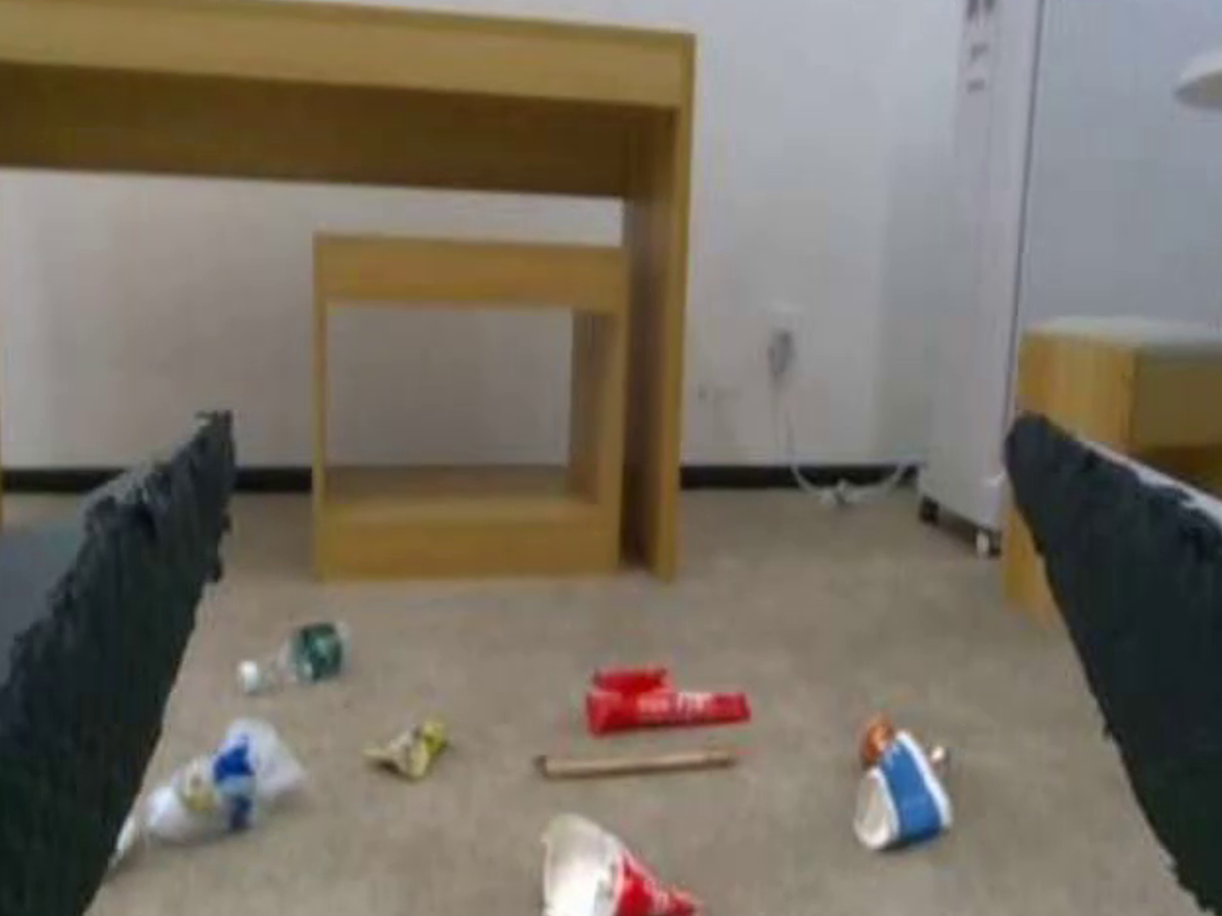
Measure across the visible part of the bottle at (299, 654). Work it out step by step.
Actual span: about 15.6 cm
Endpoints: (238, 668), (347, 645)
Span in pixels = sqrt((347 - 238)^2 + (668 - 645)^2) = 111 px
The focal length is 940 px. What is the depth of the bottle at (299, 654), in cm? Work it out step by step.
Depth = focal length * actual span / span in pixels = 940 * 15.6 / 111 = 132.1 cm
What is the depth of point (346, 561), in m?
1.751
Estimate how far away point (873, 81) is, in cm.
251.3
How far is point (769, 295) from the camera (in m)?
2.523
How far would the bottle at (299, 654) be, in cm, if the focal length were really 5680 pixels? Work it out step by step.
Depth = focal length * actual span / span in pixels = 5680 * 15.6 / 111 = 798.3 cm
